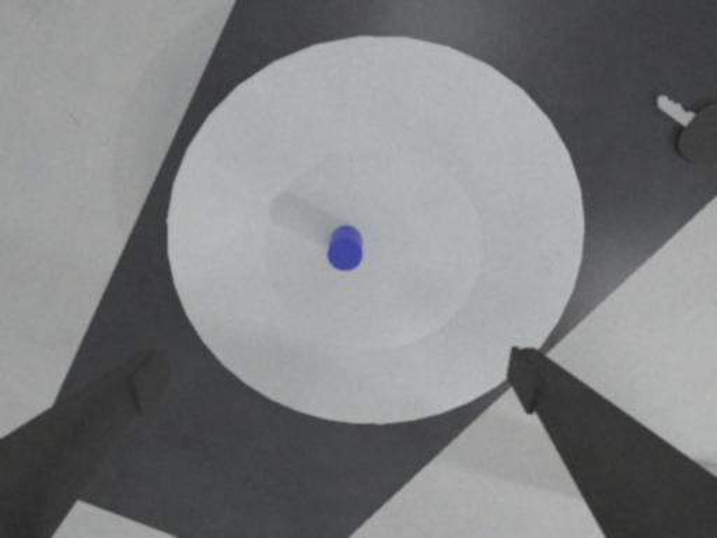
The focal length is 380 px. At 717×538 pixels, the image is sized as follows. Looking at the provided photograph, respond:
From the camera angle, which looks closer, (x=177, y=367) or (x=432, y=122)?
(x=432, y=122)

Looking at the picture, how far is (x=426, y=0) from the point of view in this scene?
6.74 inches

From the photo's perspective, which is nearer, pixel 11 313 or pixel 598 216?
pixel 598 216

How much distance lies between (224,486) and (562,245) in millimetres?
301

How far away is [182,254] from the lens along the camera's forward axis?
0.661 ft

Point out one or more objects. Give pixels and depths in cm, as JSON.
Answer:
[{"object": "cap", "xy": [345, 248], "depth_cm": 19.3}, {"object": "plate", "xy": [419, 206], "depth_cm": 20.6}, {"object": "key", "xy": [693, 130], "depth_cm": 19.1}]

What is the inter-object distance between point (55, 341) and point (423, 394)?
0.240 meters

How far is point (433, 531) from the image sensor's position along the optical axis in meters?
0.327

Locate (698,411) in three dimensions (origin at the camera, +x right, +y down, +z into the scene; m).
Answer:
(0.239, 0.100, 0.270)

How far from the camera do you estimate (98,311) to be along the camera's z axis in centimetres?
23.9

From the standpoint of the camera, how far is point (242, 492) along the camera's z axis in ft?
1.008

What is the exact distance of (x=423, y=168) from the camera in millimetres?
198

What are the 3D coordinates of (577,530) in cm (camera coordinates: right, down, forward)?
(18.6, 22.2, 32.5)

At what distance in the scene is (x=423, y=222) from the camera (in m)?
0.209

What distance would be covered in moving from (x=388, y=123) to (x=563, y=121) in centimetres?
8.8

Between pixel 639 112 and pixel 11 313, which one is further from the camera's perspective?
pixel 11 313

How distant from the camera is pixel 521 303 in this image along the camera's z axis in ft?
0.718

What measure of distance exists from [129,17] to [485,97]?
16.5 cm
